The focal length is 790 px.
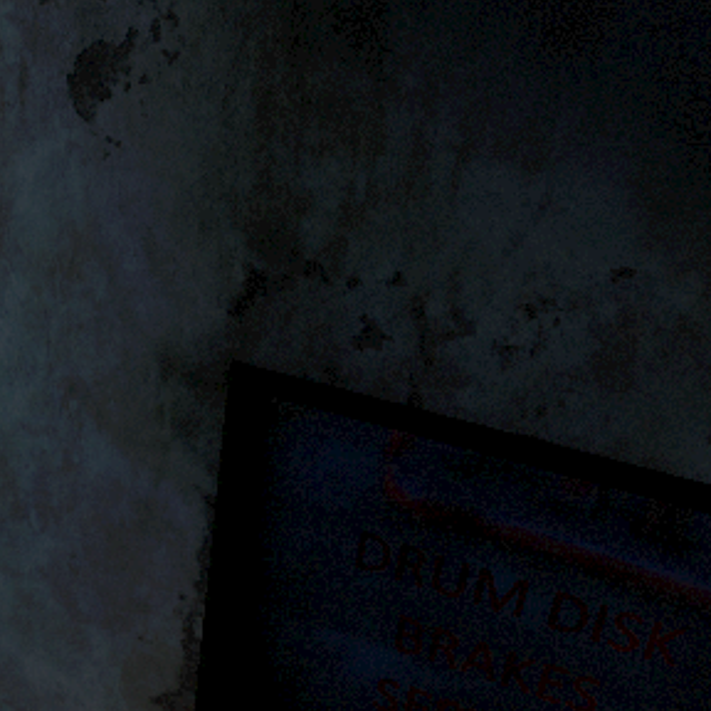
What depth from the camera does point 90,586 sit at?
2.78 metres

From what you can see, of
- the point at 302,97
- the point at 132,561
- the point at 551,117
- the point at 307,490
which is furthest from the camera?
the point at 132,561

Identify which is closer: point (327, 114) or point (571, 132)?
point (571, 132)

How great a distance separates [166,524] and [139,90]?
1364 mm

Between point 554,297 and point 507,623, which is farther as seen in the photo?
point 507,623

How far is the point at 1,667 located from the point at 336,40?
2.60 metres

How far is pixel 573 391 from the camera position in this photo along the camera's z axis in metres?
2.08

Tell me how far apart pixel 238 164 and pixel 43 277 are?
2.48 ft

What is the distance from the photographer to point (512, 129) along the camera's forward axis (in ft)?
6.08

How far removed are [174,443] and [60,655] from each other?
3.48 ft

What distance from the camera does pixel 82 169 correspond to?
2170 millimetres

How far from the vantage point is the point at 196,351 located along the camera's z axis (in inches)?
91.0

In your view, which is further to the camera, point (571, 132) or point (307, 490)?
point (307, 490)

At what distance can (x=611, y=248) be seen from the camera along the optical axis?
6.27 feet

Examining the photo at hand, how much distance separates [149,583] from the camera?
2.70 metres

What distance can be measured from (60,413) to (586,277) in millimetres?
1656

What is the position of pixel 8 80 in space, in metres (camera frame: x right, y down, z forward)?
(-0.99, -0.79, 2.12)

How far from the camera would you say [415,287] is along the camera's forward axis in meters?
2.07

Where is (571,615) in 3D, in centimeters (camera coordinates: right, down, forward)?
(60, 72, 240)

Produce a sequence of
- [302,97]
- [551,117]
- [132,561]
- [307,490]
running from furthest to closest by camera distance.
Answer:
[132,561] → [307,490] → [302,97] → [551,117]

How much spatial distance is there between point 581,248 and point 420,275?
1.31 feet

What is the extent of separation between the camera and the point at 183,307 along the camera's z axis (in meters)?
2.26

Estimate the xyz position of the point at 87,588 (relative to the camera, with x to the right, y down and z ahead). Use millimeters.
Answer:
(-925, 782, 2784)
